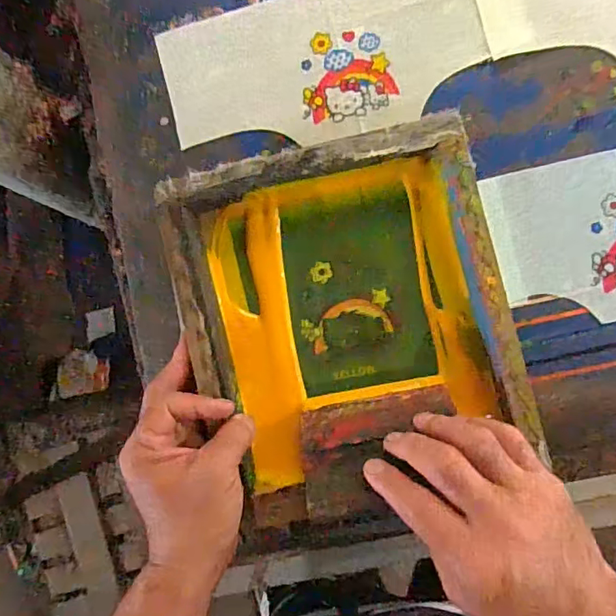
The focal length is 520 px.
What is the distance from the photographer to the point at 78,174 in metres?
0.571

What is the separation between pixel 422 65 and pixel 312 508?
1.208 feet

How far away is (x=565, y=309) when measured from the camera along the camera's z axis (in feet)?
1.372

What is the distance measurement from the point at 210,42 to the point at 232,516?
395 millimetres

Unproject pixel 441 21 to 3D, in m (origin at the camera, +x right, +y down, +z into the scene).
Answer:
(0.113, -0.241, 0.442)

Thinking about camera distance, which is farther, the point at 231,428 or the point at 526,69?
the point at 526,69

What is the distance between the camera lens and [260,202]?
0.437m

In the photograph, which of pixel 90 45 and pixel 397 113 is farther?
pixel 90 45

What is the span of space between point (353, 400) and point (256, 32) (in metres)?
0.328

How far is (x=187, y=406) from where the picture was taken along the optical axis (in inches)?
14.99

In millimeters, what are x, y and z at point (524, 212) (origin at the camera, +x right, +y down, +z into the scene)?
(177, -78, 426)

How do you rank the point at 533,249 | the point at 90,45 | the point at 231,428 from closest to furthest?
the point at 231,428
the point at 533,249
the point at 90,45

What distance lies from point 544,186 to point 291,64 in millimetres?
237

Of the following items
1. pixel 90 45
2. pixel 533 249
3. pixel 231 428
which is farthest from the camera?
pixel 90 45

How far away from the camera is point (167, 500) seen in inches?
14.04

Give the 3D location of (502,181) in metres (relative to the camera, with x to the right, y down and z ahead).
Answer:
(0.159, -0.103, 0.426)

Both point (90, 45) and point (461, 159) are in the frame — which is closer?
point (461, 159)

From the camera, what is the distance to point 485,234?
38.9cm

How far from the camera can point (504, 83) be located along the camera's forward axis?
432mm

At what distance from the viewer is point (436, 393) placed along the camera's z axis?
400 millimetres

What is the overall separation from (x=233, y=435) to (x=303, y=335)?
0.105 metres

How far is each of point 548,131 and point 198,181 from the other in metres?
0.286

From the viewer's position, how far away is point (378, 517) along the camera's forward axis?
372 mm
